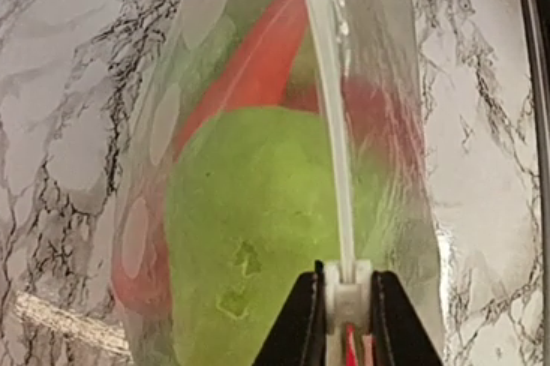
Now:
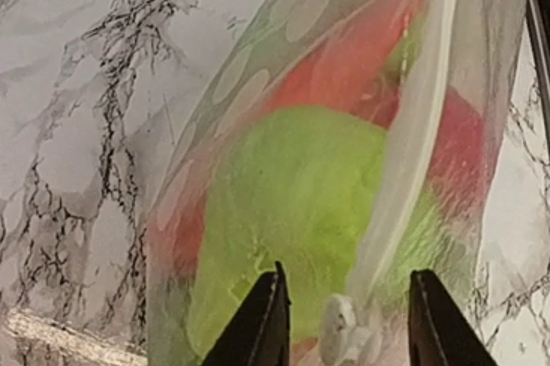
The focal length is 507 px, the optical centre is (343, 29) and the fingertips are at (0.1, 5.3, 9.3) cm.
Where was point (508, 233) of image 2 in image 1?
[493, 241]
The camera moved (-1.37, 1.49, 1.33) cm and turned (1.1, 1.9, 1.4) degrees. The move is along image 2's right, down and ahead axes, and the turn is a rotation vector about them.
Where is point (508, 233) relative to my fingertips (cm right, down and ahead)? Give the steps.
Same point in image 1: (493, 241)
Lens distortion: large, but it mostly cancels out here
Without the rotation = (493, 241) rotated by (-1.1, -1.9, -1.4) degrees = (481, 247)
Disparity in x = 481 - 508 = -27 px
Pixels from centre = 481 - 343 = 138 px
Depth = (focal length * move right - pixels from centre * move ahead) / disparity = (507 * (-1.37) - 138 * 1.33) / (-27) = (-694.59 - 183.54) / (-27) = -878.13 / (-27) = 32.5 cm
Right of the camera ~ 11.7 cm
Down from the camera ~ 14.4 cm
Offset = (right, down, depth) - fingertips = (11.7, 14.4, 32.5) - (0.1, 5.3, 9.3) = (11.6, 9.1, 23.2) cm
Between the fingers? no
